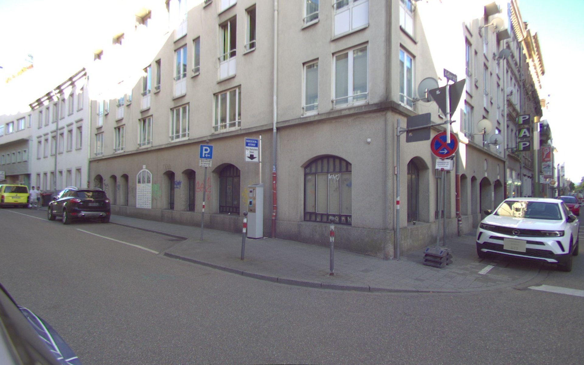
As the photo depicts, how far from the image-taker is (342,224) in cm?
822

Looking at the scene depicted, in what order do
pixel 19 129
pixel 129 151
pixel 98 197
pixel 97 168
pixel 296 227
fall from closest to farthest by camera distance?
1. pixel 296 227
2. pixel 98 197
3. pixel 129 151
4. pixel 97 168
5. pixel 19 129

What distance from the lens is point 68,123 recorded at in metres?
24.5

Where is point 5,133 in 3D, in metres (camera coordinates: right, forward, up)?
(-33.78, 36.27, 5.55)

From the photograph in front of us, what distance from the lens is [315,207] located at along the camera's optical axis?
29.1ft

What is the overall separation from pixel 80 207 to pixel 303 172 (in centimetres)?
1096

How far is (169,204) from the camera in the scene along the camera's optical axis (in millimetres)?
14728

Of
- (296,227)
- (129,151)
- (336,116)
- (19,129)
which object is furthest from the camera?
(19,129)

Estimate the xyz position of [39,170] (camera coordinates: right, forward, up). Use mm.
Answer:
(-23816, 29181, 999)

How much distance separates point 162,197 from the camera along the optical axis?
1445cm

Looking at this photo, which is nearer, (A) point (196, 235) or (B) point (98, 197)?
(A) point (196, 235)

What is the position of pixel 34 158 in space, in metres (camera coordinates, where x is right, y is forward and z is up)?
(-25.44, 30.50, 2.24)

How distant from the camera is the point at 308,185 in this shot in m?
9.05

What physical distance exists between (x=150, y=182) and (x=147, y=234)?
424 cm

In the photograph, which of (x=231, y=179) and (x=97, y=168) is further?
(x=97, y=168)

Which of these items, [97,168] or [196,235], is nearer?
[196,235]

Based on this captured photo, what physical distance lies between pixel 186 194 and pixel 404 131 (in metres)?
9.80

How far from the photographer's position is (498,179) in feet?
56.9

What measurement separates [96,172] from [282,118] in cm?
1676

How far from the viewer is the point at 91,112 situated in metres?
21.4

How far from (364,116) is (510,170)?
60.4 ft

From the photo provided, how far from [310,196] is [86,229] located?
9.87m

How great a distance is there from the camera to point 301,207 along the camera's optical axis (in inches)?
353
